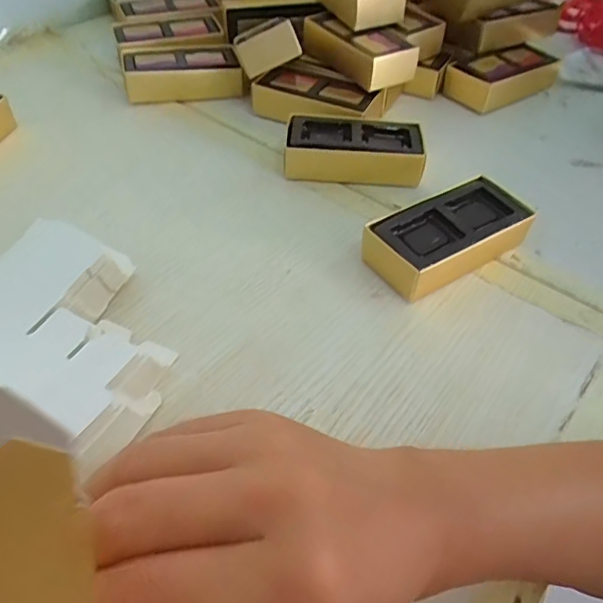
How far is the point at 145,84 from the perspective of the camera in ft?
1.67

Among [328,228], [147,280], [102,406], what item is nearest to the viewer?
[102,406]

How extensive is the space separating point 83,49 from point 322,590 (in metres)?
0.65

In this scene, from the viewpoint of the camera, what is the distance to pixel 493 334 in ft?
1.12

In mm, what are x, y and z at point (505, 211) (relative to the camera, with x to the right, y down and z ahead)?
(148, -65, 385)

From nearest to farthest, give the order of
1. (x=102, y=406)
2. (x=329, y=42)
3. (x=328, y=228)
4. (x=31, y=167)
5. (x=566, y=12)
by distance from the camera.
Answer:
(x=102, y=406), (x=328, y=228), (x=31, y=167), (x=329, y=42), (x=566, y=12)

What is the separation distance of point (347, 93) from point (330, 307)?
9.27 inches

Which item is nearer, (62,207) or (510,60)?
(62,207)

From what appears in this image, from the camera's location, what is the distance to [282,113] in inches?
19.75

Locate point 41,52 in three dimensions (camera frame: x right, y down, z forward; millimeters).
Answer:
(-292, -279, 594)

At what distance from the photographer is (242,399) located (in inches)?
12.30

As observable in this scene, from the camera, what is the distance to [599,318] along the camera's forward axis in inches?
13.97

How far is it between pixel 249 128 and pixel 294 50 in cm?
8.2

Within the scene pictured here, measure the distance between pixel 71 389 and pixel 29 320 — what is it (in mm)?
56

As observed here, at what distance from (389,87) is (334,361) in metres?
0.31

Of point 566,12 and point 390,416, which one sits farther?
point 566,12

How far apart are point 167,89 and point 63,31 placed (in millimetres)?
220

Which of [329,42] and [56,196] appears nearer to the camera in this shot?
[56,196]

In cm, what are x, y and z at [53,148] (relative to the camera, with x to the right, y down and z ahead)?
(-22.5, -13.9, 48.0)

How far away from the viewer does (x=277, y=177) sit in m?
0.45

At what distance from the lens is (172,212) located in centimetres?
42.2

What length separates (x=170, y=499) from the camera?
0.13m

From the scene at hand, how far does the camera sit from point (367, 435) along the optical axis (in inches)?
11.90
